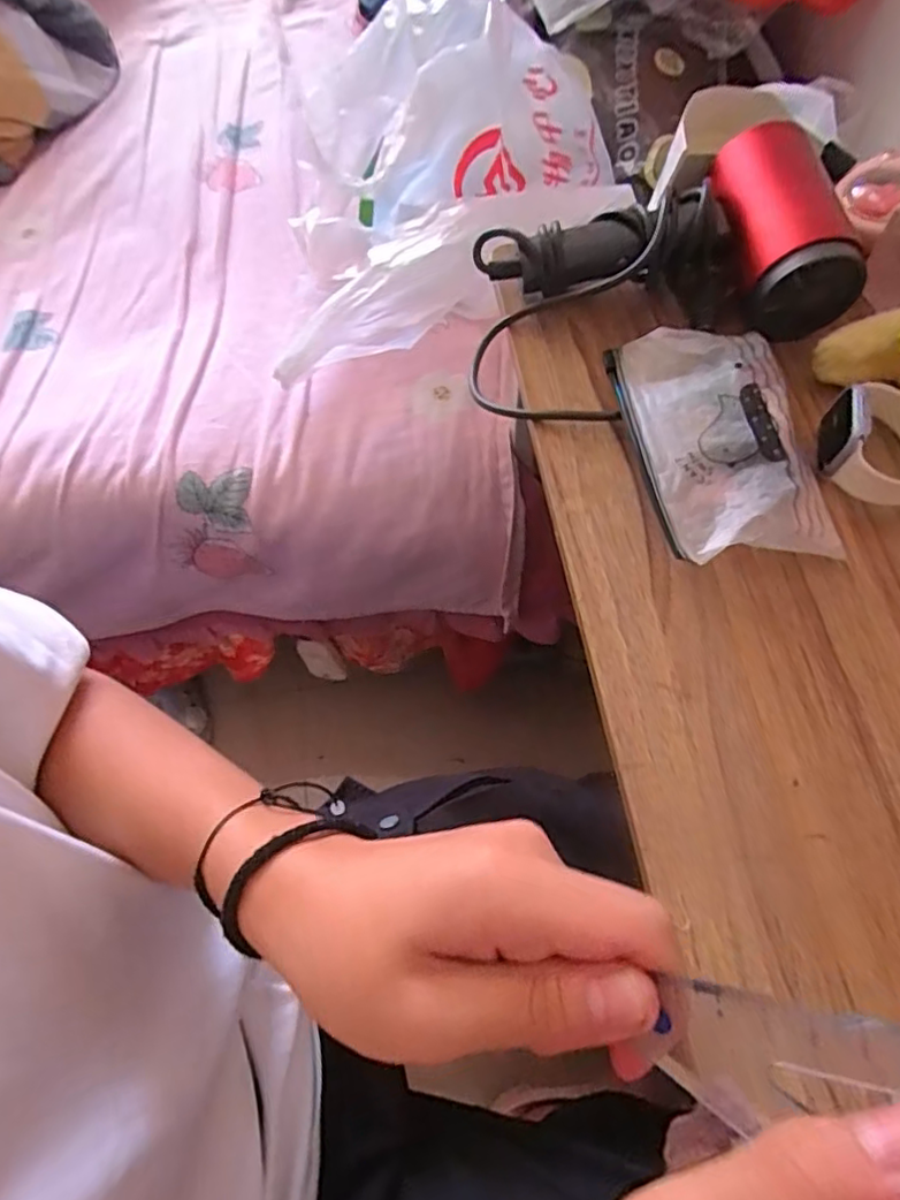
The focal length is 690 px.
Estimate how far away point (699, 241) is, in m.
0.421
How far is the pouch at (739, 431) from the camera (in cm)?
40.5
